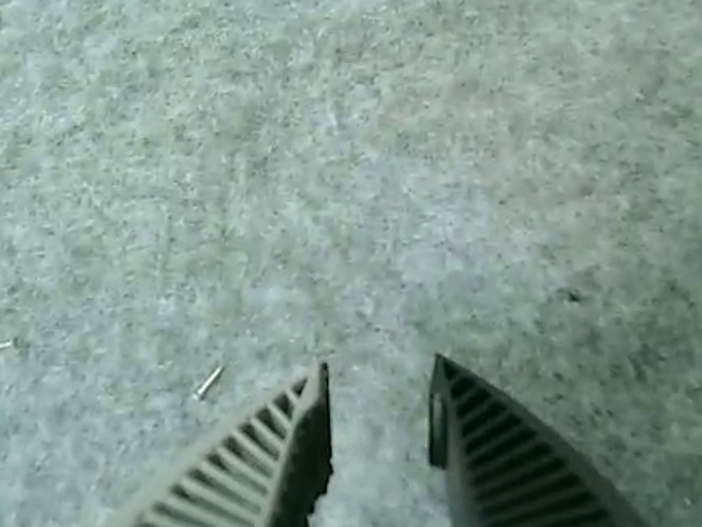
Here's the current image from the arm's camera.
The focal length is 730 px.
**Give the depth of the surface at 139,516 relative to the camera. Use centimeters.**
9.1 centimeters

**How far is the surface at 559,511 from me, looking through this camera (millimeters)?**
93 millimeters

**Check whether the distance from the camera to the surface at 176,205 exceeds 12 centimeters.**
Yep

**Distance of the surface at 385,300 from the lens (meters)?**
0.154 meters

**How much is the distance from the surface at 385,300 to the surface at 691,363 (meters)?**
0.062 meters

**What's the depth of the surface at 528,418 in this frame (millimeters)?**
114 millimeters

